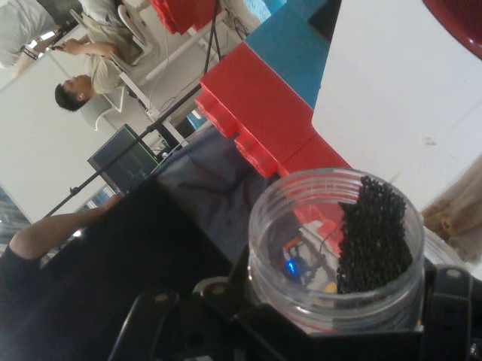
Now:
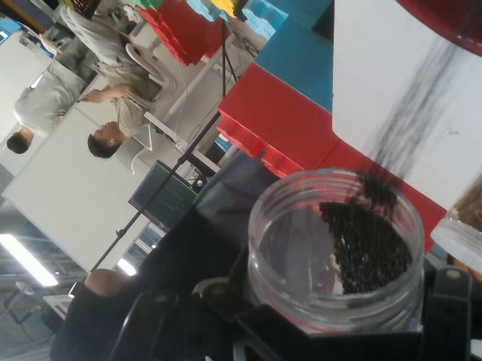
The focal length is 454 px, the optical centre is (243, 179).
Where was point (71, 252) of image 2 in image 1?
[19, 201]
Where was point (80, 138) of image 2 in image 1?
[49, 86]
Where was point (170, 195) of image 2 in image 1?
[132, 162]
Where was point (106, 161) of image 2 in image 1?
[70, 114]
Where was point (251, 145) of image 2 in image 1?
[226, 124]
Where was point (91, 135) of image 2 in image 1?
[60, 85]
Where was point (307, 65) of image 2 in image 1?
[296, 56]
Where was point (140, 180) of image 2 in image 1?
[103, 141]
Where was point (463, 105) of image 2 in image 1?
[447, 117]
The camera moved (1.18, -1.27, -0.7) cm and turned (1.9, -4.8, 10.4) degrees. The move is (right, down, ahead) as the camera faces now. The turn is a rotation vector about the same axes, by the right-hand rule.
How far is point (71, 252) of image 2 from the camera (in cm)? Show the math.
In image 1: (19, 201)
Lens distortion: small
With the camera's turn undone = (19, 201) rotated by (-1.9, 4.8, -10.4) degrees = (72, 250)
Disparity in y = 250 − 252 = -2 px, too small to triangulate
Estimated depth ≈ 309.4 cm
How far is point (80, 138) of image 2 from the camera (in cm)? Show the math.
In image 1: (49, 86)
Lens distortion: small
With the camera's turn undone = (49, 86) rotated by (-1.9, 4.8, -10.4) degrees = (82, 136)
Disparity in x = 82 − 80 = 2 px, too small to triangulate
Estimated depth ≈ 317.6 cm
